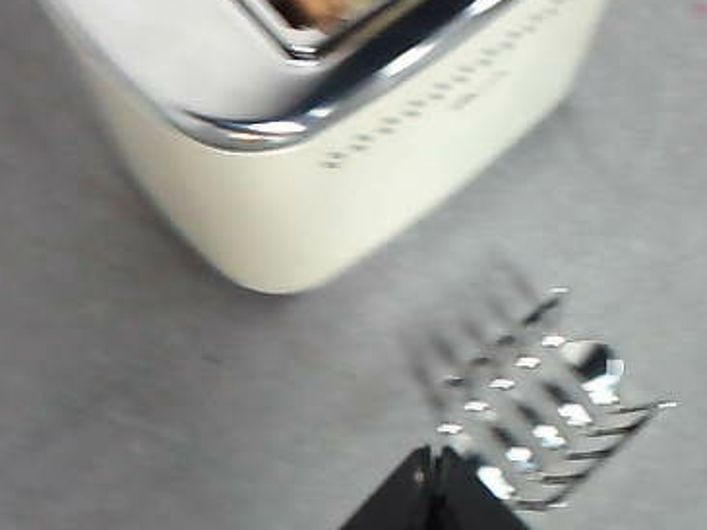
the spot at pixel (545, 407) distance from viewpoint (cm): 45.8
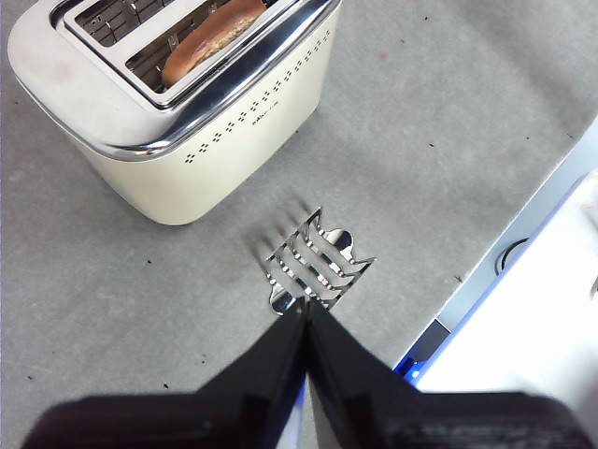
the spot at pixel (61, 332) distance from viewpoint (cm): 40.9
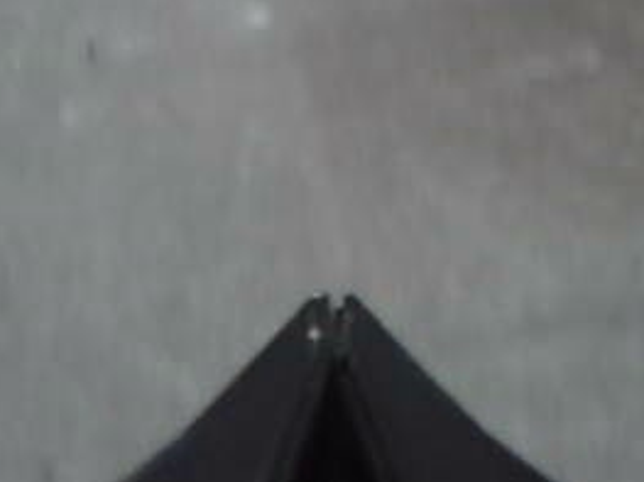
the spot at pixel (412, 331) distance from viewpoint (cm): 32.0
